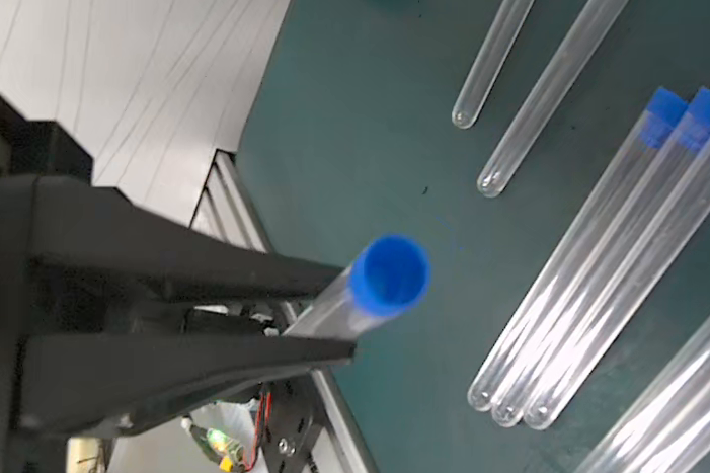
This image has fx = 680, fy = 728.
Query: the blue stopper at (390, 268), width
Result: 19 millimeters
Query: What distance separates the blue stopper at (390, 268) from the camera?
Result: 146 millimeters
